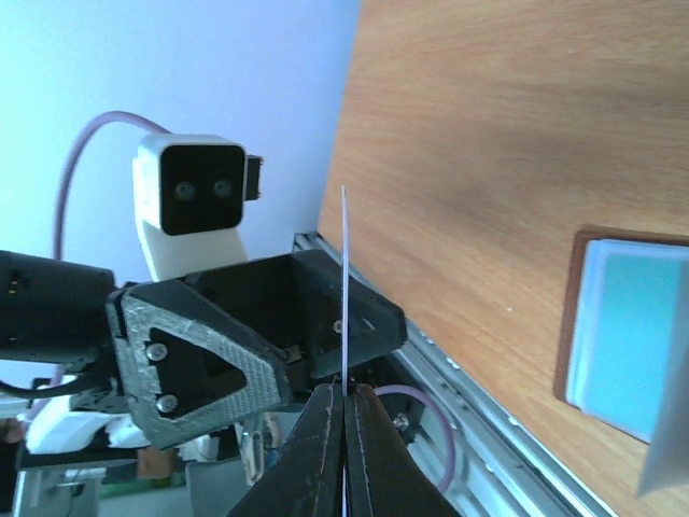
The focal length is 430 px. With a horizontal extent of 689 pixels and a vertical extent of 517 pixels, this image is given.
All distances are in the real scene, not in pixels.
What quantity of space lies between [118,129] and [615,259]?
22.99 inches

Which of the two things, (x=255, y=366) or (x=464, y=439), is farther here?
(x=464, y=439)

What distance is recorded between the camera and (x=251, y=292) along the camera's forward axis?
0.680ft

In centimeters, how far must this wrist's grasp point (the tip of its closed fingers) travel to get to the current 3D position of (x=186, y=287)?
10.2

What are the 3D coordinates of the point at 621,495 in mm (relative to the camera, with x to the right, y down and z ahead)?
(149, 127, 222)

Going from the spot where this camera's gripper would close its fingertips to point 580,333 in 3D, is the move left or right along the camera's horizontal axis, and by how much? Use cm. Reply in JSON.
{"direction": "right", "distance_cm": 13.4}

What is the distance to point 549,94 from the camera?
10.87 inches

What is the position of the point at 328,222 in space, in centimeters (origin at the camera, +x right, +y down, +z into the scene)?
(-1.8, -4.7, 60.3)

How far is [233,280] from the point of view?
19.9 centimetres

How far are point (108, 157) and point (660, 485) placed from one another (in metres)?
0.649

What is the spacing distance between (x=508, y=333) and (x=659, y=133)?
15.1 cm

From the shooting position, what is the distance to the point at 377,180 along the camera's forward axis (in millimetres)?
483

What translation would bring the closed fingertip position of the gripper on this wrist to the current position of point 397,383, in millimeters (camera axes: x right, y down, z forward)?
(53, 87, 304)

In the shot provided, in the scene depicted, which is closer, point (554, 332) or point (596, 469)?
point (596, 469)

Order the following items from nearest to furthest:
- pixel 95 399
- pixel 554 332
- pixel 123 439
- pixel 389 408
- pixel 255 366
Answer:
1. pixel 255 366
2. pixel 554 332
3. pixel 95 399
4. pixel 389 408
5. pixel 123 439

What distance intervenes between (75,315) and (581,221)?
291mm

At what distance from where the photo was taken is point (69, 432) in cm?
39.9

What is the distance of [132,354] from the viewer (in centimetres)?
17.3

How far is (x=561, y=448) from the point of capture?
25.5cm

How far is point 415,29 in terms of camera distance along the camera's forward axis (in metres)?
0.426

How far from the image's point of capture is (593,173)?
0.804ft

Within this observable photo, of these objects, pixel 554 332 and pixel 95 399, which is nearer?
pixel 554 332

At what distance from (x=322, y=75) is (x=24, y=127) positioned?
39.8 cm

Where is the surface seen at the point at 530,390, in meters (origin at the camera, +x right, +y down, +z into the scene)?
(0.125, 0.089, 0.278)

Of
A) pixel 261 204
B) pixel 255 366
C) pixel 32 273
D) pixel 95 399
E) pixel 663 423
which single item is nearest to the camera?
pixel 255 366

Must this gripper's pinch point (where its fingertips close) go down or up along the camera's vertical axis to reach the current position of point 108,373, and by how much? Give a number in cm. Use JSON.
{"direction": "down", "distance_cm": 4.0}
